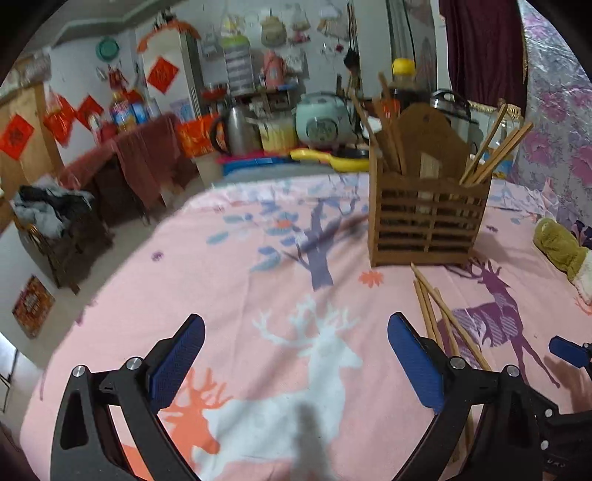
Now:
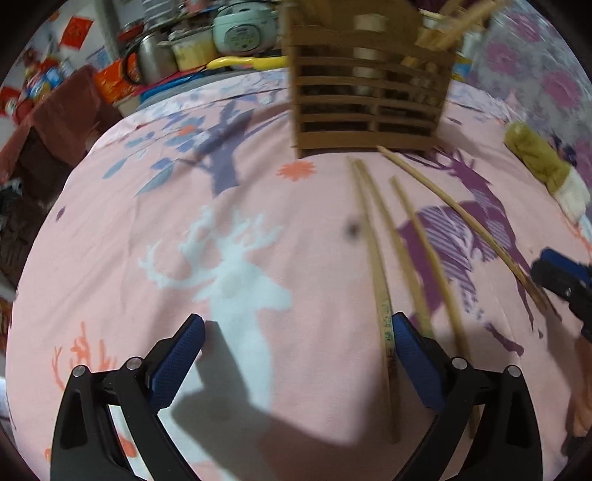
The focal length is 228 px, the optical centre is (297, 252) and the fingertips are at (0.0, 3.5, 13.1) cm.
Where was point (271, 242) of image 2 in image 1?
[353, 327]
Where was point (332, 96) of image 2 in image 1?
[400, 226]
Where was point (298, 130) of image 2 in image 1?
[375, 248]
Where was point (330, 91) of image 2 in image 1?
[400, 223]
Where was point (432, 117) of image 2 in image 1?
[469, 238]
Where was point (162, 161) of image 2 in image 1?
[267, 249]
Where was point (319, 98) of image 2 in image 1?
[392, 227]
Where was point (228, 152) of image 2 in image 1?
[323, 255]
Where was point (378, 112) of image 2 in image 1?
[431, 238]
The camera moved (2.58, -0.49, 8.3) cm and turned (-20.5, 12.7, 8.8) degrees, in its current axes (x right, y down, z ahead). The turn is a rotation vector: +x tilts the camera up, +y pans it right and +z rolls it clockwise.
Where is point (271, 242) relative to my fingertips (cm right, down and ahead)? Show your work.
Match in image 1: (353, 327)
Lens distortion: too large to triangulate
Depth by eye: about 14.0 cm
Right of the camera = (x - centre x) * depth / focal length = (271 - 297) * 14.0 / 228 = -1.6 cm
Down from the camera = (y - centre y) * depth / focal length = (242 - 252) * 14.0 / 228 = -0.6 cm
From the fingertips = (right, down, depth) - fingertips = (-1.6, -0.6, 14.0) - (0.0, 3.5, 13.1) = (-1.6, -4.1, 0.9) cm
Would closing now pinch that exact spot? no
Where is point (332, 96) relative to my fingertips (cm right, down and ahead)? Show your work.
Match in image 1: (400, 226)
Lens distortion: too large to triangulate
Depth by eye: about 14.6 cm
Right of the camera: about 2.7 cm
Down from the camera: about -12.1 cm
From the fingertips = (right, down, depth) - fingertips = (2.7, -12.1, 14.6) - (0.0, 3.5, 13.1) = (2.7, -15.6, 1.5) cm
Would closing now pinch that exact spot? no
